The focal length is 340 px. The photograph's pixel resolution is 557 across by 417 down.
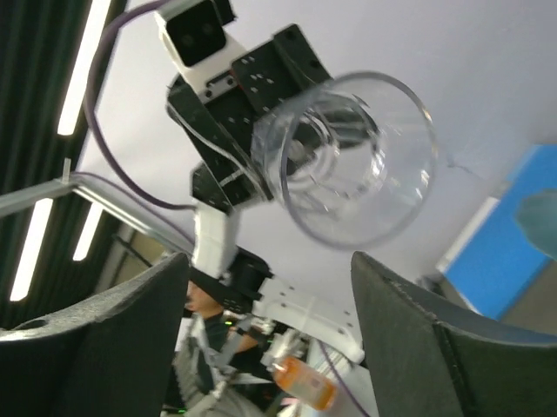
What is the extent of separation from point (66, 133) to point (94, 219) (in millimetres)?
1181

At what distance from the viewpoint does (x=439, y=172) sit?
752 millimetres

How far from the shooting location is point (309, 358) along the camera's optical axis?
1.237 metres

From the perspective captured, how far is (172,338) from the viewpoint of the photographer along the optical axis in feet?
0.405

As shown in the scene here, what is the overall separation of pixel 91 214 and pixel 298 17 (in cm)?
338.5

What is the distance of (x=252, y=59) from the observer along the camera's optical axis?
0.267 m

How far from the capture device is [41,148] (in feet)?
7.965

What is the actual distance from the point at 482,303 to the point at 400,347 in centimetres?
58.8

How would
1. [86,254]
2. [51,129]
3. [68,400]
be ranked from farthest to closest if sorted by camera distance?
[86,254], [51,129], [68,400]

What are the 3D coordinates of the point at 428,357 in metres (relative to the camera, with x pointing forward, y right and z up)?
(0.075, 0.034, -0.033)

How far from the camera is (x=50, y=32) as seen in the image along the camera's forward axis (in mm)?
2014

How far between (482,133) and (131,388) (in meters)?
0.802

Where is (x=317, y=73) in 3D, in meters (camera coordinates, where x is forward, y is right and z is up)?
(0.244, 0.028, 0.099)

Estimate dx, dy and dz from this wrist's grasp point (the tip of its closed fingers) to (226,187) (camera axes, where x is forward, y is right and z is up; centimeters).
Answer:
(11.2, -3.6, 3.9)

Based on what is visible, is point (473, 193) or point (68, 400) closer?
point (68, 400)

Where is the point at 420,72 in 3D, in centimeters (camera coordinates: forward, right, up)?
(69.4, 29.2, 28.5)

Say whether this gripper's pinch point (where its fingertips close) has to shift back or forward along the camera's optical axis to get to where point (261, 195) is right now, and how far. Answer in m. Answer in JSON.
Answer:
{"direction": "forward", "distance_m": 0.056}

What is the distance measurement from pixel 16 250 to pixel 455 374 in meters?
3.553

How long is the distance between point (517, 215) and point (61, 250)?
155.53 inches

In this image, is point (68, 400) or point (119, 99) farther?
point (119, 99)

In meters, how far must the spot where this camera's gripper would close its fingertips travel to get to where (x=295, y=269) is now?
0.776

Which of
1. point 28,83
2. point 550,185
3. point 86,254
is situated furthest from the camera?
point 86,254

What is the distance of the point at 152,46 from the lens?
79.6cm

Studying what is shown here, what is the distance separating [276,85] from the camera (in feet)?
0.883

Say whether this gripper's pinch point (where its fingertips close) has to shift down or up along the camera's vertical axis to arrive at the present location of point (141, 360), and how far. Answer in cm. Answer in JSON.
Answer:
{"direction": "down", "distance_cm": 2.2}

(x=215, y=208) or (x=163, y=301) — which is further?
(x=215, y=208)

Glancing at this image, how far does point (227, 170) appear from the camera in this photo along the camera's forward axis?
25.8cm
